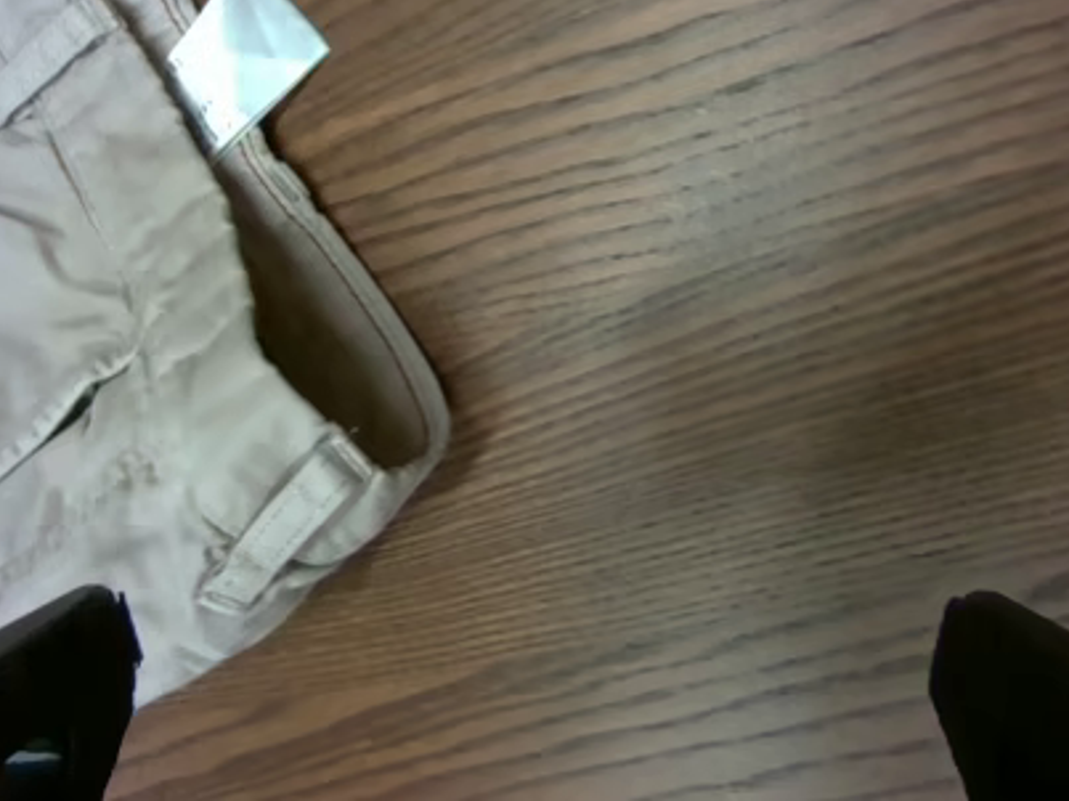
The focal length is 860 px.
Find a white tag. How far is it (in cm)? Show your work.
Pixel: (250, 49)
Opposite edges: (190, 102), (289, 3)
Size in pixels = √((289 - 190)² + (102 - 3)²) = 140 px
True size ≈ 4.1 cm
Depth = focal length · true size / size in pixels = 860 · 4.1 / 140 = 25.2 cm
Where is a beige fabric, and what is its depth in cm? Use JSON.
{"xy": [1, 420], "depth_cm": 26.8}
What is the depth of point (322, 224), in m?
0.246
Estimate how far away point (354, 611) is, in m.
0.262
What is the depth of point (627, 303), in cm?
22.4
